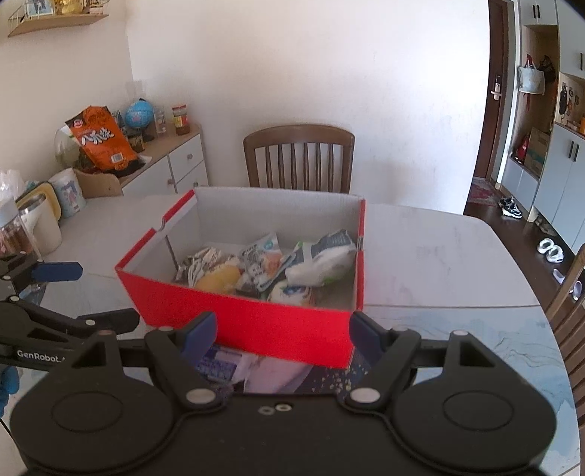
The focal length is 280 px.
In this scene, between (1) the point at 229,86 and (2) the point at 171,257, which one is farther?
(1) the point at 229,86

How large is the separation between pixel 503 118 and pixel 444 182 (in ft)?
6.62

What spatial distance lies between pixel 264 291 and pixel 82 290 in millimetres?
344

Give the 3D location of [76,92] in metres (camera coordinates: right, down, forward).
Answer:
(-0.842, -0.591, 0.732)

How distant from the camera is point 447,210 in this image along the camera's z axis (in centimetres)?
123.1

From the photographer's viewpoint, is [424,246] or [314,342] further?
[424,246]

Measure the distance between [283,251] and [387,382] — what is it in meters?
0.40

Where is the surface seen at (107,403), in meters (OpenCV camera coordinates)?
(-0.041, 0.036, 0.043)

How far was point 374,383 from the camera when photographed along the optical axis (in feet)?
0.20

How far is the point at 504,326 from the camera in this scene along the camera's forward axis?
307 mm

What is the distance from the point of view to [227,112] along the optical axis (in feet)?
3.69

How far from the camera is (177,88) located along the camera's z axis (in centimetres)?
107.2

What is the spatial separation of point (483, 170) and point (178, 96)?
9.827 ft

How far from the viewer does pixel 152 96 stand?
3.603 ft

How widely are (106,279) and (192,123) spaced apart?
0.97 m

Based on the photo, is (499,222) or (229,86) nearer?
(229,86)

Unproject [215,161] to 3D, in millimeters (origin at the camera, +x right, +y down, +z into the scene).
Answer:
(-368, -371, 1275)

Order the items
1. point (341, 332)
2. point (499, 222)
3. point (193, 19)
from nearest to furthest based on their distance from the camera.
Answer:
point (341, 332) → point (193, 19) → point (499, 222)

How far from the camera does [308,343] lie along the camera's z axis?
266mm

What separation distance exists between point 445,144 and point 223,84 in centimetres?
99.9

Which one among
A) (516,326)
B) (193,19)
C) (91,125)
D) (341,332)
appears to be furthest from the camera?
(193,19)

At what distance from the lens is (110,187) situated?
696 millimetres

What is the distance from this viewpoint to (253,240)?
471 millimetres
